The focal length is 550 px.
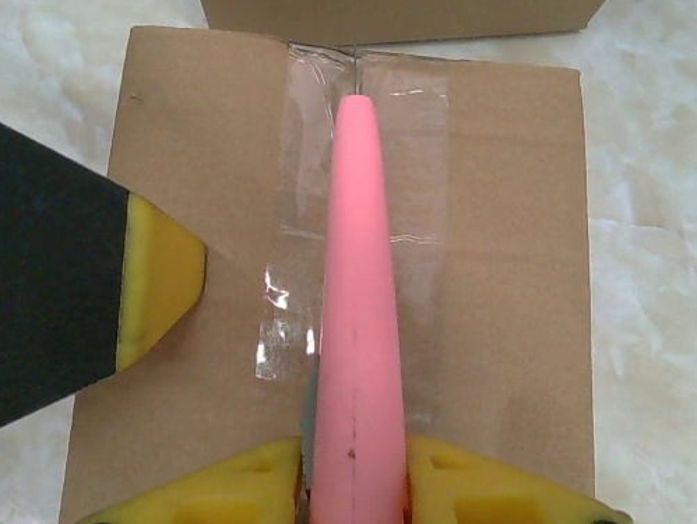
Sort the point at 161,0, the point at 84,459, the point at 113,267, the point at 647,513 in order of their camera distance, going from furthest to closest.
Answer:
the point at 161,0
the point at 647,513
the point at 84,459
the point at 113,267

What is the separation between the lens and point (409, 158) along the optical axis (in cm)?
15.0

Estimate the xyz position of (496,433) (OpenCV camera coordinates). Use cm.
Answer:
(3.8, 4.4, 14.1)

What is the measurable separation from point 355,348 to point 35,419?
0.892 feet

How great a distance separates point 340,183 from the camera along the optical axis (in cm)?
10.3

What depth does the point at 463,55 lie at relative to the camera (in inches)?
13.43

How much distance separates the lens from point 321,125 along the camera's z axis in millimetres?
149

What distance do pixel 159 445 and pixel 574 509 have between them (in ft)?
0.327

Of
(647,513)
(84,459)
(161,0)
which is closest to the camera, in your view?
(84,459)

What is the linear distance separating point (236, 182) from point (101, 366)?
6.0 centimetres

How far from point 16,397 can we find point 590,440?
0.132 m

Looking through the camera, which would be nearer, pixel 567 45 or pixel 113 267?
pixel 113 267

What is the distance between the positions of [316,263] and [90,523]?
88 mm

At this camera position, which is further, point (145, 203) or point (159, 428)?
point (159, 428)

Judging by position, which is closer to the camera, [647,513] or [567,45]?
[647,513]

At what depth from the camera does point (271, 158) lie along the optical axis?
0.482ft

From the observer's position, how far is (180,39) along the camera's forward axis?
0.150 metres

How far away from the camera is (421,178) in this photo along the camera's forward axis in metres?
0.150

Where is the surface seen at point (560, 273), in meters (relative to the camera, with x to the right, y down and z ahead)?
(0.058, 0.003, 0.149)

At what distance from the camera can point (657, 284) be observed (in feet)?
1.070

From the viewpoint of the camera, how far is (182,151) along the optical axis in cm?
14.5

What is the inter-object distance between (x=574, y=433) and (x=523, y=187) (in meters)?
0.067

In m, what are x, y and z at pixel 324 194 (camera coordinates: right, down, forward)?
(-0.006, -0.018, 0.146)
